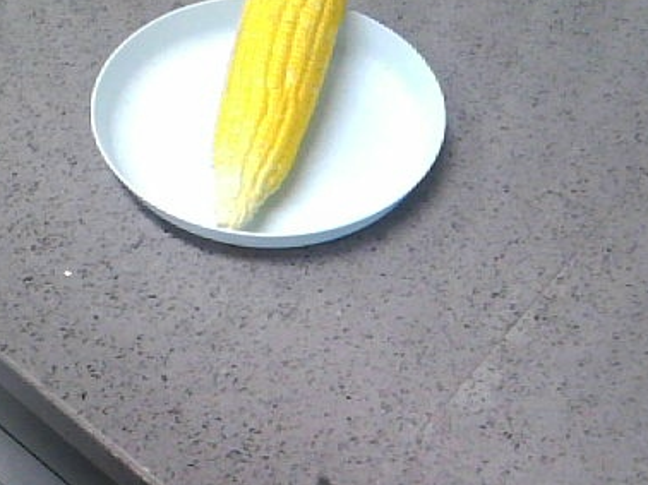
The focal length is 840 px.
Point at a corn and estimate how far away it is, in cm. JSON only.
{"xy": [294, 11], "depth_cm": 42.7}
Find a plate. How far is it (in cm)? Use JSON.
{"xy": [372, 139], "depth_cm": 45.3}
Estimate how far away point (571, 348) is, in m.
0.389
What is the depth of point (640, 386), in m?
0.379
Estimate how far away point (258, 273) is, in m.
0.404
